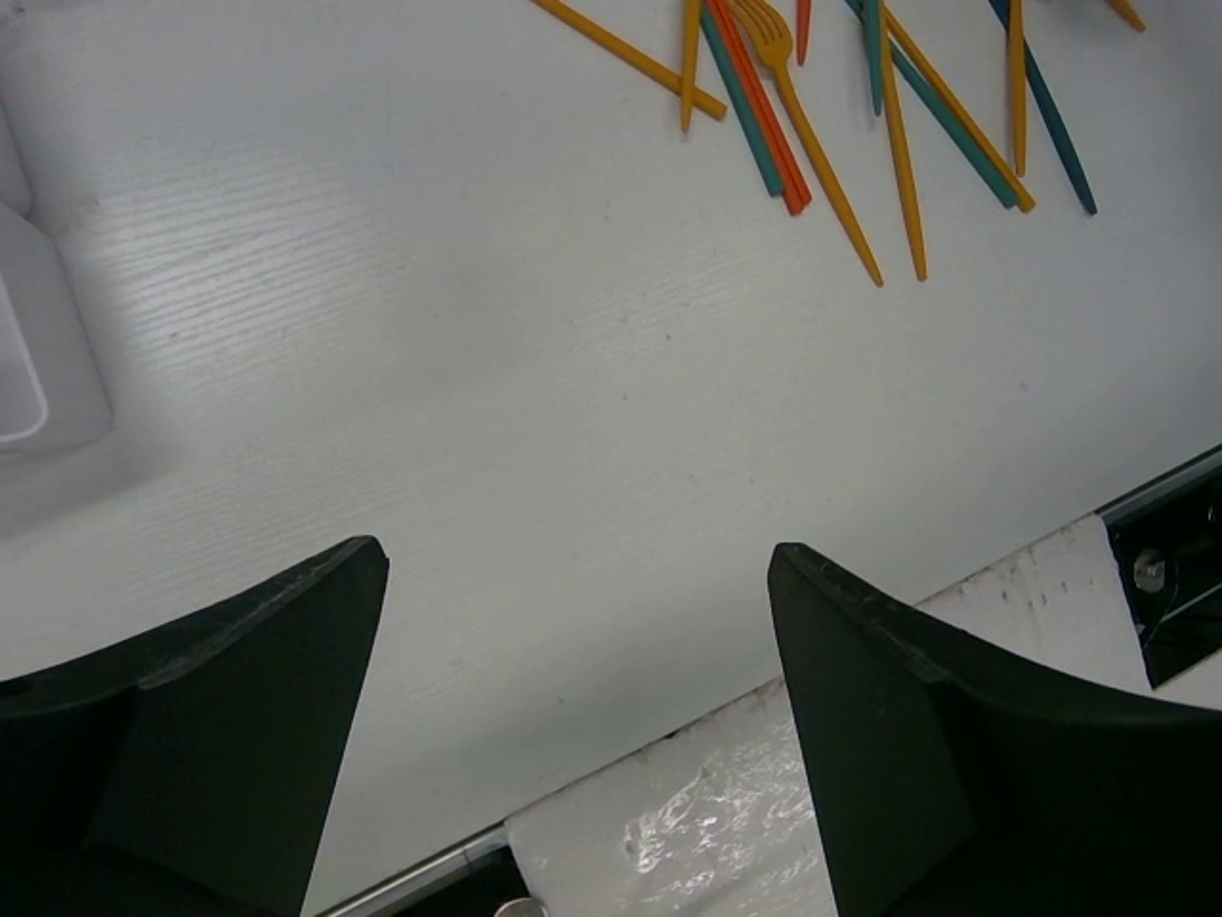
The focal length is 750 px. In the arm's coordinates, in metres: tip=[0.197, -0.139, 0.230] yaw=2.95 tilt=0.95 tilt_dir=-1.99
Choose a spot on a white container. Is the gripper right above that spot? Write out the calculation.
White container: at (52, 400)
Where the gripper would land: (453, 518)
Offset right in the picture ≈ -0.145 m
Offset up in the picture ≈ 0.042 m
Picture right, in the arm's axes = (cos(yaw), sin(yaw)) = (cos(2.95), sin(2.95)) = (-0.982, 0.190)
Picture up, in the arm's axes = (-sin(yaw), cos(yaw)) = (-0.190, -0.982)
Move = offset right × picture right + offset up × picture up = -0.145 × (-0.982, 0.190) + 0.042 × (-0.190, -0.982) = (0.134, -0.069) m
New position = tip + move = (0.197, -0.139) + (0.134, -0.069) = (0.331, -0.208) m
Distance to move = √(0.134² + (-0.069)²) = 0.151 m
Lined up (within 0.02 m)? 0.151 ≥ 0.02, so no
